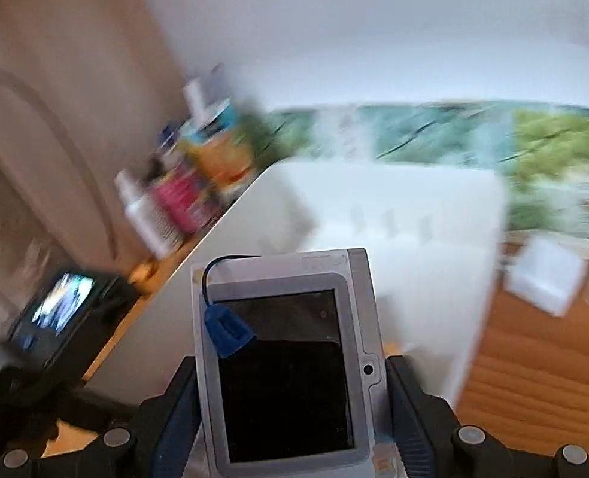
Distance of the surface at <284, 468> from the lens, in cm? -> 9.0 centimeters.
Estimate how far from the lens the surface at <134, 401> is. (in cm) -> 27.1 centimeters.
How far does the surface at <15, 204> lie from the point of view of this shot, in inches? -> 15.5 inches.
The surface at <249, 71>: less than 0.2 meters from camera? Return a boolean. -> False
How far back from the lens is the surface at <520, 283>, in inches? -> 10.2 inches.
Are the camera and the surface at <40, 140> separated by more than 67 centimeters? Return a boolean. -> False
